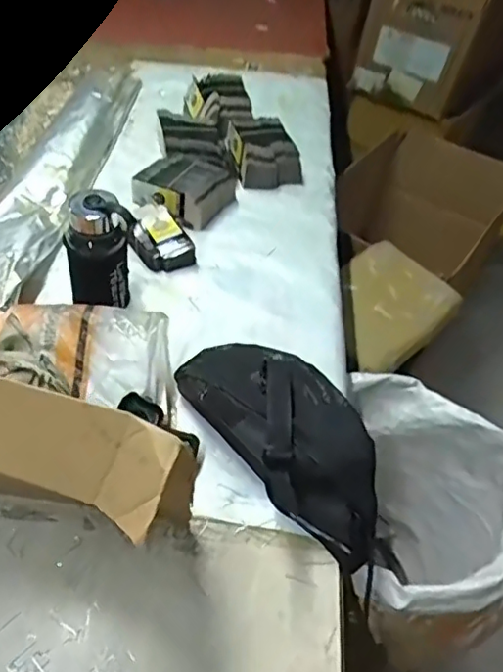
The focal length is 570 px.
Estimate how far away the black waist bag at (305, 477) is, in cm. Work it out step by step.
Edge pixels: (211, 346), (406, 582)
True span ~ 34.3 cm
Apparent span = sqrt((406 - 211)**2 + (582 - 346)**2) = 306 px
Distance = focal length * true span / apparent span = 570 * 34.3 / 306 = 63.9 cm
